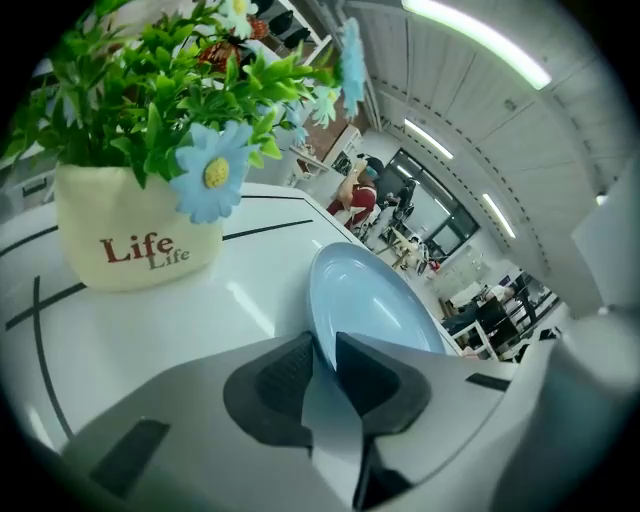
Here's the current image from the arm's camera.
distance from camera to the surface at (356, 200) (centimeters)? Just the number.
124.9
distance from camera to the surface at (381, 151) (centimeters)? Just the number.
393.6
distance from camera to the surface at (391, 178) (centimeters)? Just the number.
423.2
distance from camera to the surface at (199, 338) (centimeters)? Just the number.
8.1
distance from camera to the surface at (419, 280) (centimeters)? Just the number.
382.7
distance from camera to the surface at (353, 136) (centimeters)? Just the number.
310.8
